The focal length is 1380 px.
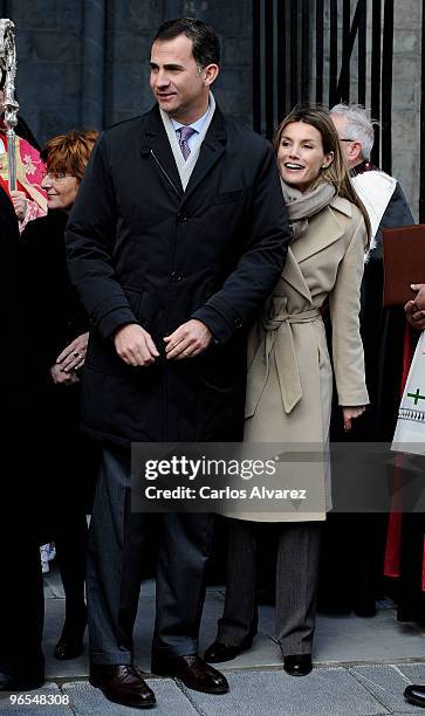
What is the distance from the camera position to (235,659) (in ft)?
14.8

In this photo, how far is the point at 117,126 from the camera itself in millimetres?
4230

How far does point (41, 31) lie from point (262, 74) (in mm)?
1506

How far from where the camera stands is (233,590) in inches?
180

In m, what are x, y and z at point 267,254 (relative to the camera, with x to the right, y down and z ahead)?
(0.17, -0.32, 4.18)

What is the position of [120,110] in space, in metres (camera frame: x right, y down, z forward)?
(-0.63, -1.67, 9.30)

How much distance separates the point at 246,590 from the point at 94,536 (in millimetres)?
626

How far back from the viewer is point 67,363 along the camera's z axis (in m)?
4.44

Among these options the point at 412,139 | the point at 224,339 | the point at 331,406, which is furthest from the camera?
the point at 412,139

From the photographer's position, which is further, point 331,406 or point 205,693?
point 331,406

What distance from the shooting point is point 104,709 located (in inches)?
156

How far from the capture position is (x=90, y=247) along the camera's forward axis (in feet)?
13.6

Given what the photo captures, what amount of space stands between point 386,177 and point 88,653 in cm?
209

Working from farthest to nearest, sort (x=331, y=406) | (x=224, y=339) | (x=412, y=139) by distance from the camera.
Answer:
(x=412, y=139)
(x=331, y=406)
(x=224, y=339)

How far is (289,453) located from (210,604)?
3.19ft

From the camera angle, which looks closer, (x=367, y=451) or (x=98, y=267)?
(x=98, y=267)

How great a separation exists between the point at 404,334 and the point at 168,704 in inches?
65.0

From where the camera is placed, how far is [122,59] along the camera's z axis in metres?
9.29

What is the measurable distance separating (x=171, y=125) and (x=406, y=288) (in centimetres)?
100

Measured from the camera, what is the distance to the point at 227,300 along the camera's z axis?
13.3 feet

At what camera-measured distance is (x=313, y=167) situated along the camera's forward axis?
4.48 meters

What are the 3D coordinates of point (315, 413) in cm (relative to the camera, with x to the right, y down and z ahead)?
(33, 18, 444)
